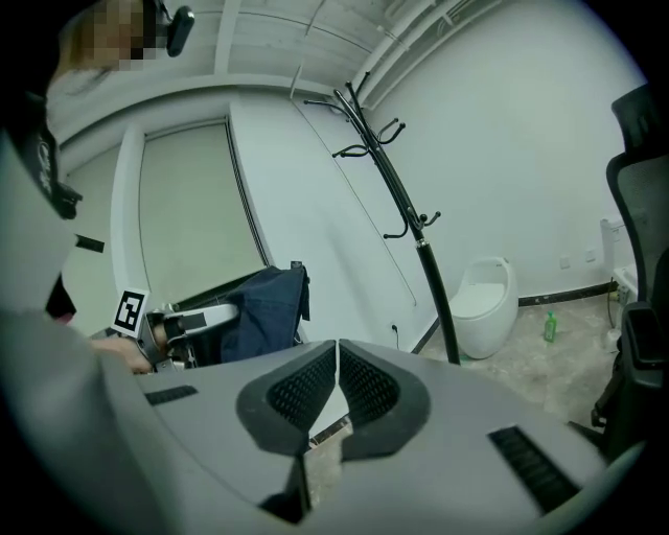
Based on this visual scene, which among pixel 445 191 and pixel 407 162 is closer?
pixel 445 191

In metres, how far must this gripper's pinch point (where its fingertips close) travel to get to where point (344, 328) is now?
0.92

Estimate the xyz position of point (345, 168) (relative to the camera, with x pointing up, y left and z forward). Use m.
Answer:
(0.821, -0.086, 1.234)

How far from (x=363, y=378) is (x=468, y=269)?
1.51m

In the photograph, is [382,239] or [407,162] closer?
[382,239]

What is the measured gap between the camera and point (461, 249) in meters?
1.42

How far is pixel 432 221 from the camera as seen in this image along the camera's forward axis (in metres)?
0.55

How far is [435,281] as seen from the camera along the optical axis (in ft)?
1.68

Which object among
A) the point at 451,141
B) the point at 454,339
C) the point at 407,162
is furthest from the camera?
the point at 407,162

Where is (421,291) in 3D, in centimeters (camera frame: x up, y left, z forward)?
(-25.8, -83.3, 140.5)

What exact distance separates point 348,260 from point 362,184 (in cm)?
72.4

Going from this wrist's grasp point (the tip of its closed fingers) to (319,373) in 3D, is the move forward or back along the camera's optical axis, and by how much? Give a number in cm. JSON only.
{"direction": "back", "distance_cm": 2.1}

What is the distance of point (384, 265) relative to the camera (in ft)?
4.02

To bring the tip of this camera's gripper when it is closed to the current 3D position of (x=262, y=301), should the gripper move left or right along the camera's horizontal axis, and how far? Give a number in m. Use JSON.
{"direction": "left", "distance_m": 0.086}

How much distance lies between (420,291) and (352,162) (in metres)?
1.36

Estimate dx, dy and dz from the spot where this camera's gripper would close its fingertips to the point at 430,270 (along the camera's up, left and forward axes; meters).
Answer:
(0.033, -0.343, 0.406)

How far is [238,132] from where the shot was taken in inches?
32.79

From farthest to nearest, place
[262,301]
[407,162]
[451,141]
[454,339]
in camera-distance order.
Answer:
[407,162] > [451,141] > [454,339] > [262,301]

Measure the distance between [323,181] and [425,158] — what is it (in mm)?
1146

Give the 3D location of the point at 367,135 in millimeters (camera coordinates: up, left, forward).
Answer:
(491, -121, 497)

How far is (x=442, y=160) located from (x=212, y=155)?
2.04m

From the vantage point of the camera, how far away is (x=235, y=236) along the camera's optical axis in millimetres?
942

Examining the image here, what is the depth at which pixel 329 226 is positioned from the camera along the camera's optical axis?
105.3cm

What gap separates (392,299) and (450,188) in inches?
48.64

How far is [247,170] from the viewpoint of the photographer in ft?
2.73

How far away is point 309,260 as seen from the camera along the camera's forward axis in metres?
0.94

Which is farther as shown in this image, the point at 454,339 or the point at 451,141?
the point at 451,141
